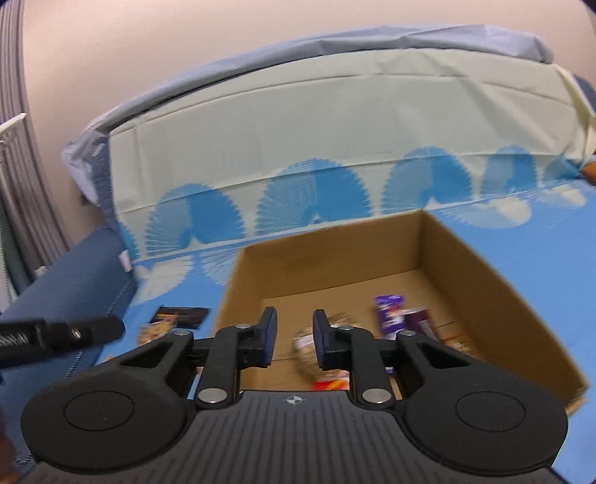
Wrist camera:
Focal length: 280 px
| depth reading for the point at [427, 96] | 0.563 m |
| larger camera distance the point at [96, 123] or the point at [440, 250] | the point at [96, 123] |
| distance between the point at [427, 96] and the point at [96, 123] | 0.922 m |
